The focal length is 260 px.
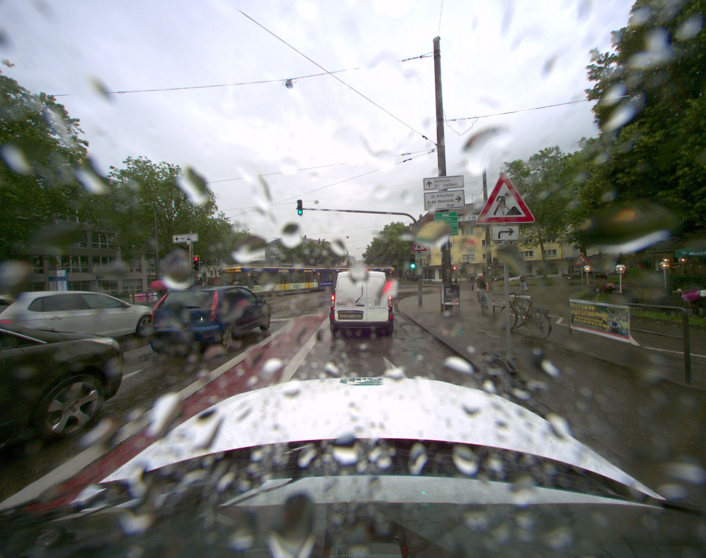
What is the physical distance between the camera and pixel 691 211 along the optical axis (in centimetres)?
1170

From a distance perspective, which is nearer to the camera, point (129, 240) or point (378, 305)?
point (378, 305)

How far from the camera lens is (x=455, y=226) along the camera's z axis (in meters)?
11.4

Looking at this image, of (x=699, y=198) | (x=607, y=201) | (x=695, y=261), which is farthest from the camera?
(x=695, y=261)

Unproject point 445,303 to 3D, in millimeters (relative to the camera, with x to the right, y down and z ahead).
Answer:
(3842, 1117, 11582)

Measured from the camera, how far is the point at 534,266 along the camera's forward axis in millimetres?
51942

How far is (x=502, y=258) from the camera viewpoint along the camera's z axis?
52.1 m

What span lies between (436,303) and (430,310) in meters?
3.48

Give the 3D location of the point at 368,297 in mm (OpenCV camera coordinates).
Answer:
(282, 519, 6926)

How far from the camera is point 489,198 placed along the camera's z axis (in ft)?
12.6

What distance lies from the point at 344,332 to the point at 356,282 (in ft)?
4.38

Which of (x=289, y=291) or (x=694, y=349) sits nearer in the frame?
(x=694, y=349)

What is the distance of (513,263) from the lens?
5281cm

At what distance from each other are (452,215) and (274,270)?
66.8 feet

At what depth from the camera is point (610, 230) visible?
1580cm

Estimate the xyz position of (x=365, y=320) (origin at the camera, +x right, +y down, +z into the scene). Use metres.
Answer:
(0.20, 1.12, 6.93)

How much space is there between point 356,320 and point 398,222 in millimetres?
6540

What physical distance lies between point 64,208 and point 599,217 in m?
51.5

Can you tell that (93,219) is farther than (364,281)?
Yes

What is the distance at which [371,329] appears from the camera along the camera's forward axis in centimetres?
734

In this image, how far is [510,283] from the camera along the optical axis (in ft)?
108

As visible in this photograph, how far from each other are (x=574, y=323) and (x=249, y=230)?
82.6 metres

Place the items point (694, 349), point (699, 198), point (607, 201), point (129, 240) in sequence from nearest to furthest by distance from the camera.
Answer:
1. point (694, 349)
2. point (699, 198)
3. point (607, 201)
4. point (129, 240)
